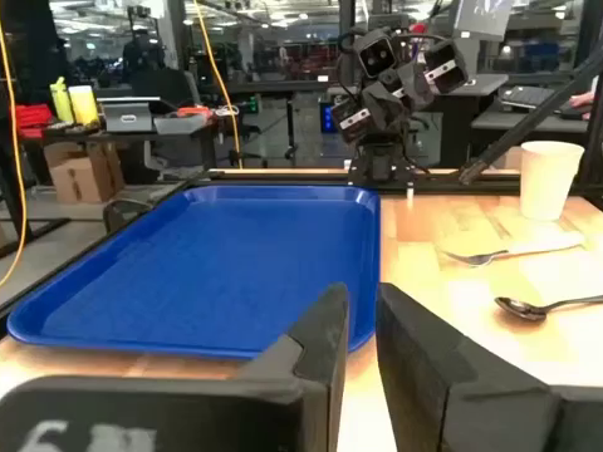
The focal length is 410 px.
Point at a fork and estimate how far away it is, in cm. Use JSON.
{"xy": [564, 240], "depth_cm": 54.1}
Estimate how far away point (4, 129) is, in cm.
209.8
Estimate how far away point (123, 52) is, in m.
3.483
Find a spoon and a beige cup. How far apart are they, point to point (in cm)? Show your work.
Spoon: pixel (532, 313), depth ≈ 38.3 cm
Beige cup: pixel (550, 157), depth ≈ 58.1 cm
Gap across the image ≈ 22.5 cm
Depth gap = 58.1 − 38.3 = 19.8 cm
Distance = √(gap across the image² + depth gap²) = √(22.5² + 19.8²) = 30.0 cm
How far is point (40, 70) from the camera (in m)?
3.104
